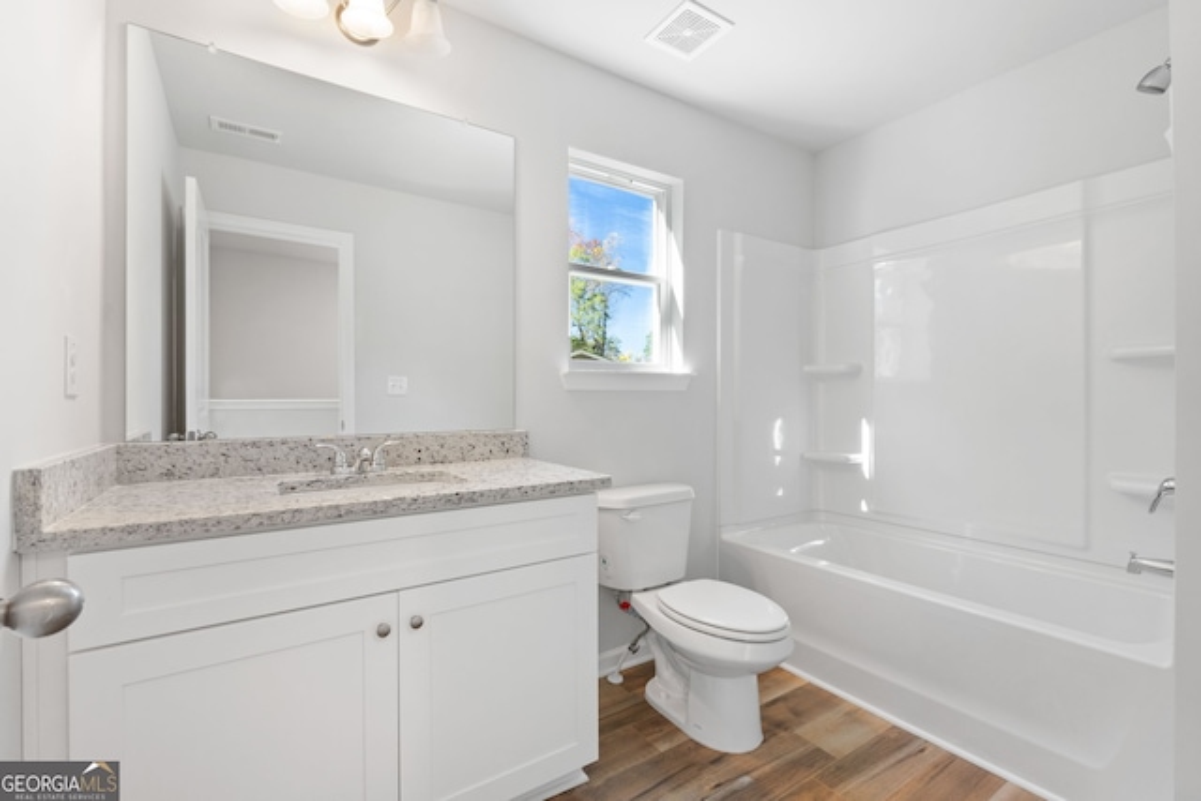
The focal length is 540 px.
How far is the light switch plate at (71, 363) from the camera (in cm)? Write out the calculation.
Edge pixels: (71, 336), (71, 399)
True size ≈ 13.4 cm
Size in the image = 399 - 336 = 63 px
Depth = focal length × true size / size in the image = 540 × 13.4 / 63 = 114.9 cm
